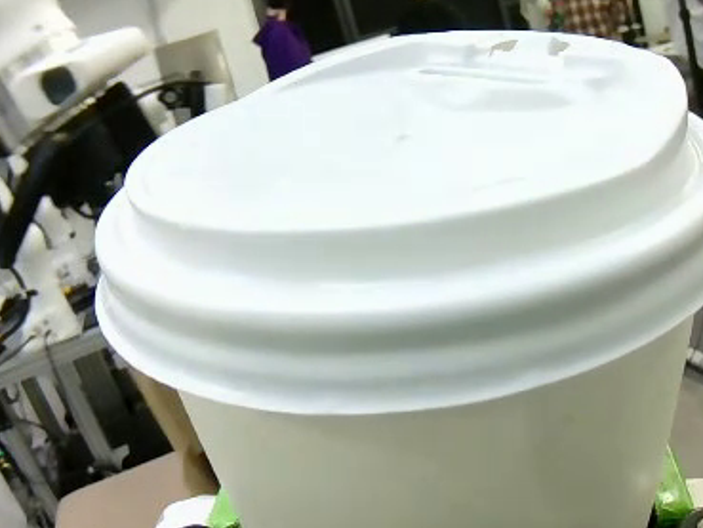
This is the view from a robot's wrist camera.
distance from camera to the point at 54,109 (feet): 1.4
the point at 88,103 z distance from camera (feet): 1.5
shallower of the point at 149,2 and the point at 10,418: point at 10,418
